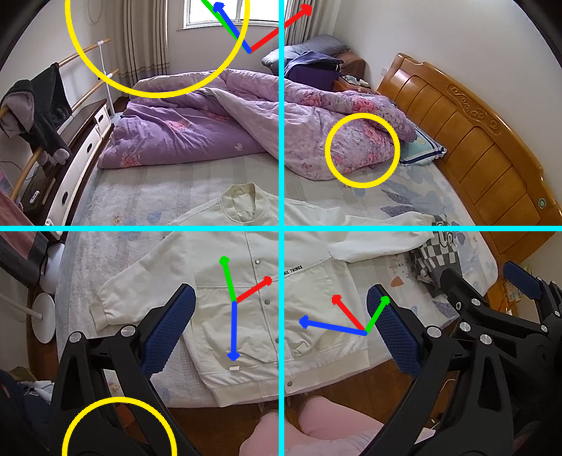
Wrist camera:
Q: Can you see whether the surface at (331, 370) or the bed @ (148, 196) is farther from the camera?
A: bed @ (148, 196)
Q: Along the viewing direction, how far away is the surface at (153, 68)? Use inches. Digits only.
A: 77.9
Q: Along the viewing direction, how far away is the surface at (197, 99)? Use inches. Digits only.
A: 36.8
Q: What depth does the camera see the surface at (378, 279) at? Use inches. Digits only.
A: 27.3
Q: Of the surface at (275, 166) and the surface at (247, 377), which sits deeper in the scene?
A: surface at (275, 166)
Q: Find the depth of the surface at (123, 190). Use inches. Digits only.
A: 28.6
